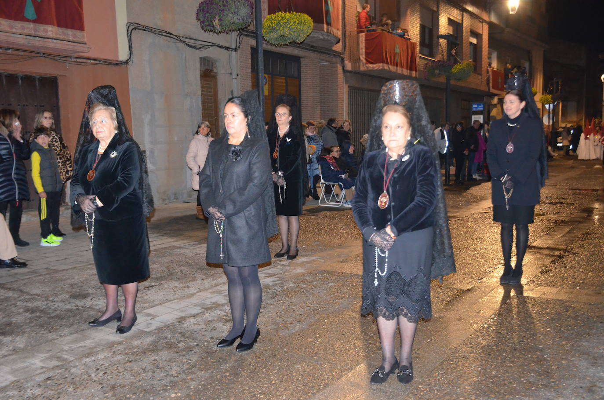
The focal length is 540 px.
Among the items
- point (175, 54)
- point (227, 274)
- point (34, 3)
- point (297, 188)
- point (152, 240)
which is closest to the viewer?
point (227, 274)

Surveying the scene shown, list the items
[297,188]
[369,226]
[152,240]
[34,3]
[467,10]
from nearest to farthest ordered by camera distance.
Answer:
1. [369,226]
2. [297,188]
3. [152,240]
4. [34,3]
5. [467,10]

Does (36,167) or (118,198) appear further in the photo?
(36,167)

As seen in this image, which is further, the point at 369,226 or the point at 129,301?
the point at 129,301

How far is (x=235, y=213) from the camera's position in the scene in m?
4.00

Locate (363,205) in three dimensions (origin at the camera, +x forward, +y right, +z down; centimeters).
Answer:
(358, 41, 4)

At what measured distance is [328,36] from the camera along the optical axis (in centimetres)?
1725

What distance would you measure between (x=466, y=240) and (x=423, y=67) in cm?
1803

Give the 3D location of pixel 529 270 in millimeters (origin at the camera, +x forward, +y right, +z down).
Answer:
(6480, 2742, 850)

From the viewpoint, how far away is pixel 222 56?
586 inches

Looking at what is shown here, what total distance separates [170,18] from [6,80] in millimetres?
4341

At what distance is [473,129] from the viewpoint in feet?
58.9

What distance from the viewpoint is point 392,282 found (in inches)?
137

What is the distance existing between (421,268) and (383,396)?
86cm

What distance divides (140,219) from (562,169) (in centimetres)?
2140

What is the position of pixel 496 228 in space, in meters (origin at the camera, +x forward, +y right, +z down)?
(9.28, 3.36, 0.49)

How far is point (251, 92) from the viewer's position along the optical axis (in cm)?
442

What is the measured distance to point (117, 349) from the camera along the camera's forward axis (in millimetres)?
4309

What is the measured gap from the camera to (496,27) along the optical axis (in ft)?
109

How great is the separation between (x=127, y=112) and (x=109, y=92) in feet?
27.5

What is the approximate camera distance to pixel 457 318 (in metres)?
4.82

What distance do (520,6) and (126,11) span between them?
3097 cm

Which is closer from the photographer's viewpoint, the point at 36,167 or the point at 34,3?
the point at 36,167
